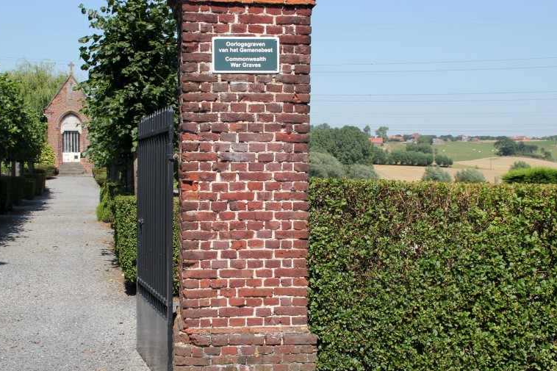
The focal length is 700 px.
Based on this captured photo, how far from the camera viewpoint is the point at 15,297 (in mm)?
10317

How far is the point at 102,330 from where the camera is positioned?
8430mm

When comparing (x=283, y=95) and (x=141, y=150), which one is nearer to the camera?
(x=283, y=95)

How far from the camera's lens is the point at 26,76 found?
67.5 meters

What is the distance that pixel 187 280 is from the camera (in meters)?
5.51

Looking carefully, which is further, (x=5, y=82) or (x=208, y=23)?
(x=5, y=82)

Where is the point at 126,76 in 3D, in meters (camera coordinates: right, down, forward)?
(-2.77, -1.99, 12.70)

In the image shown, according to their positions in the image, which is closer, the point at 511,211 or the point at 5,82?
the point at 511,211

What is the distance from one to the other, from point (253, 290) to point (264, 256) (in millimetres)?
289

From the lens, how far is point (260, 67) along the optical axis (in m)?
5.55

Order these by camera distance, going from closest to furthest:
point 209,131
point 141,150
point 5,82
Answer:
1. point 209,131
2. point 141,150
3. point 5,82

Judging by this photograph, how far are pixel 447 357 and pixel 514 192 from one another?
1471 mm

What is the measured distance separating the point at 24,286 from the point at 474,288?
7.96 meters

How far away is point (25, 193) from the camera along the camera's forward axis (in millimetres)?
33890

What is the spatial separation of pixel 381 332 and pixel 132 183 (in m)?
11.5

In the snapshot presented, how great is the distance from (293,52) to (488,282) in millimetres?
2455

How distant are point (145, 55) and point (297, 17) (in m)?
7.42

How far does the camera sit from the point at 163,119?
6.03 m

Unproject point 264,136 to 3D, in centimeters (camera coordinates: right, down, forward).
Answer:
(-11, -39, 553)

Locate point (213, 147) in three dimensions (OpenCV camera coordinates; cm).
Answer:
(-51, -30, 549)

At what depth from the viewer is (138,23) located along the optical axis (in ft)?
40.5

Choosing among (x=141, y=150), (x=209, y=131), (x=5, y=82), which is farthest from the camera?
(x=5, y=82)

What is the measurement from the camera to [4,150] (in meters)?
26.7
